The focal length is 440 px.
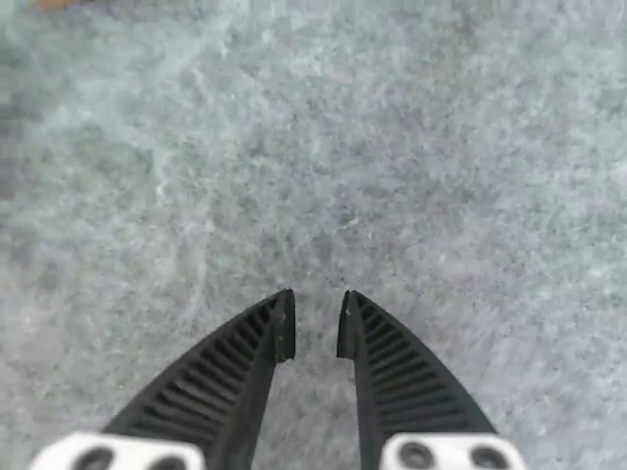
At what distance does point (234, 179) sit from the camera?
0.123m

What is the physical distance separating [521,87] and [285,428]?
0.396ft

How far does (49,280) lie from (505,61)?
14.1cm

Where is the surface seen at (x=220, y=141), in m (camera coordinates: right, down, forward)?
(-0.024, -0.024, 0.122)

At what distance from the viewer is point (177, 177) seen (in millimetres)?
121

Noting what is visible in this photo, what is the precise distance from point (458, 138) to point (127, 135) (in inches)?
3.64

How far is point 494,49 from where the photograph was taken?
5.10 inches

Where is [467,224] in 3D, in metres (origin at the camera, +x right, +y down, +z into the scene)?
(0.047, -0.001, 0.132)

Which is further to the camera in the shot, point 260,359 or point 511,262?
point 511,262

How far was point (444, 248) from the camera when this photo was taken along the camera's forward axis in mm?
131

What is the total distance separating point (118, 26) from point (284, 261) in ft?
0.253

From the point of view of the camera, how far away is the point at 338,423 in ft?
0.427

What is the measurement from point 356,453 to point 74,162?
114 millimetres

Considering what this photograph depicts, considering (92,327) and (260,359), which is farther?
(92,327)

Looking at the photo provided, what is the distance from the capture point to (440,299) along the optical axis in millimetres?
132

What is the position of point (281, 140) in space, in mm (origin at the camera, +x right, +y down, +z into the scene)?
(-8, -25, 124)

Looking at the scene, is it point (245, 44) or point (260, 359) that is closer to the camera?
point (260, 359)

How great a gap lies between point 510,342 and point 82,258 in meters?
0.125

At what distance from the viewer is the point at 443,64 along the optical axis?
0.129m

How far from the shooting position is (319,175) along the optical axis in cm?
12.6

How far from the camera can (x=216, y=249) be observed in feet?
0.405
